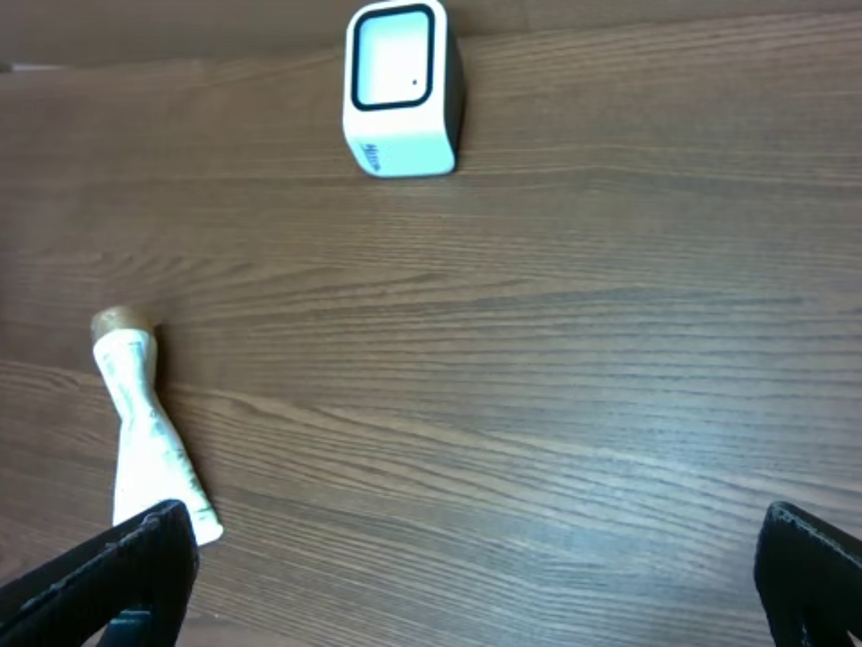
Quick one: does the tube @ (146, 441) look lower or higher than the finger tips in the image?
higher
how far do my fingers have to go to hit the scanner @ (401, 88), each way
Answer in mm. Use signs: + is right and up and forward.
-60, 46, 430
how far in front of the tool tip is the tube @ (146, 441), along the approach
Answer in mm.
291
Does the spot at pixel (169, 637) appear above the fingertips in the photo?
no
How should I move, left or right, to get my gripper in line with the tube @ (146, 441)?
left
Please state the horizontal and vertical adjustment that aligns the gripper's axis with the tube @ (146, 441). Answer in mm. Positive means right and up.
-251, -196
